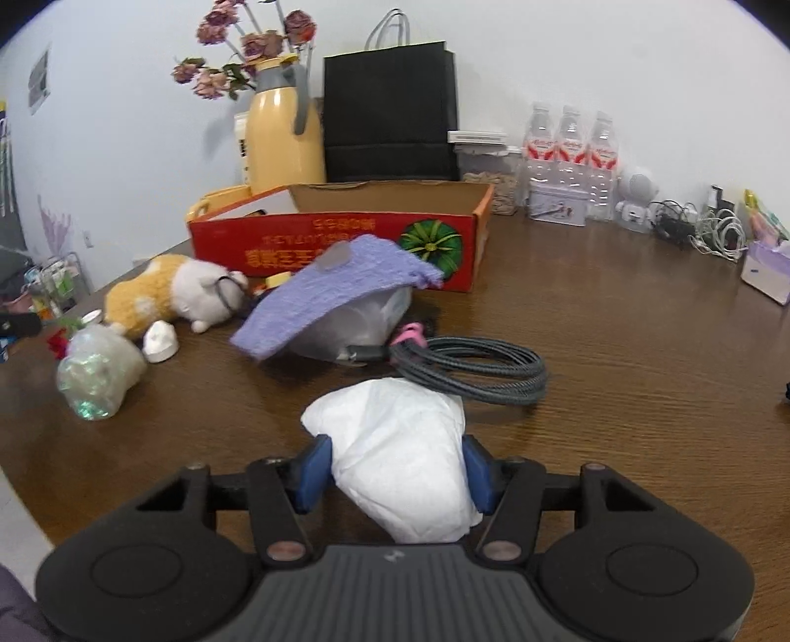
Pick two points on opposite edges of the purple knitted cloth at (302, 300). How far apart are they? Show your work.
True size ≈ 13.4 cm
Edge pixels: (241, 327), (413, 254)
Size in the image = sqrt((413 - 241)^2 + (327 - 254)^2) = 187 px
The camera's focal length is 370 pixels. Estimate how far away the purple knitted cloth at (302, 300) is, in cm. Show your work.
Depth = focal length * true size / size in the image = 370 * 13.4 / 187 = 26.5 cm
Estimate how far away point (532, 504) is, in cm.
7.2
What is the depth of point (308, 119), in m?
0.51
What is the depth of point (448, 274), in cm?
31.1
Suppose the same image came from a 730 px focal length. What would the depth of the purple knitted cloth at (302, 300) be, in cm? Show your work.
Depth = focal length * true size / size in the image = 730 * 13.4 / 187 = 52.3 cm
